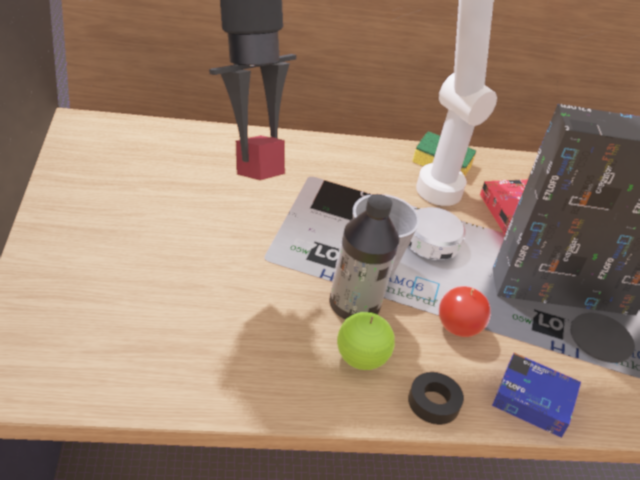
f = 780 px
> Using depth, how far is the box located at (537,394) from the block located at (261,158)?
Around 0.430m.
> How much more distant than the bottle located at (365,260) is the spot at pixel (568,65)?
Roughly 0.536m farther from the camera.
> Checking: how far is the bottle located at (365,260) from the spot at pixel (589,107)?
Looks like 0.818m.
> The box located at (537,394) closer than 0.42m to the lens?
no
